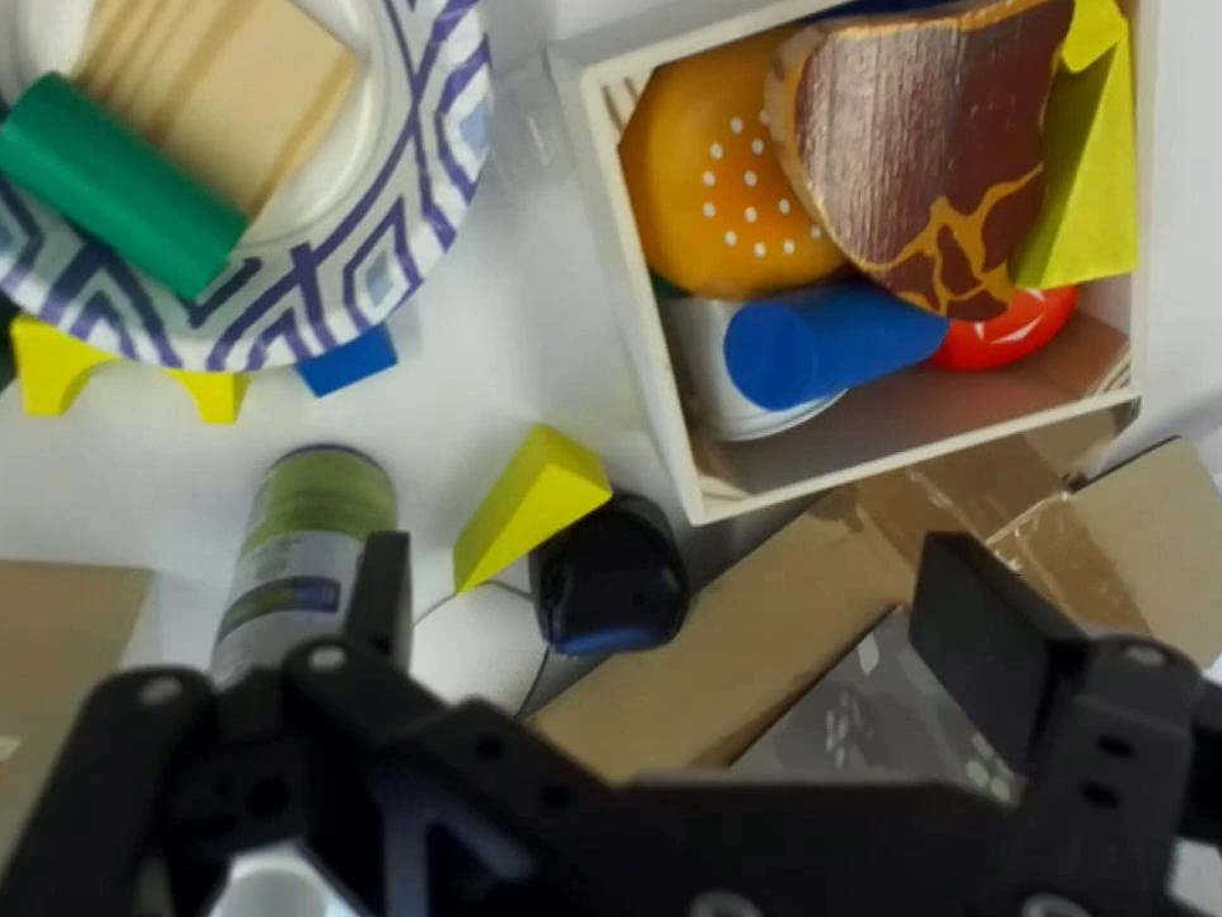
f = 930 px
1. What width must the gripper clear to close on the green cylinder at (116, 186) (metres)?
0.029 metres
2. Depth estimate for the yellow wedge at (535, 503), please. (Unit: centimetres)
29.2 centimetres
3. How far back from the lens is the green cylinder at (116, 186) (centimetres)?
24.1 centimetres
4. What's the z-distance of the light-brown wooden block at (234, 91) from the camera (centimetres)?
25.5 centimetres
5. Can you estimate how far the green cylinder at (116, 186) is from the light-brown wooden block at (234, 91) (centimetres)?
4.3 centimetres
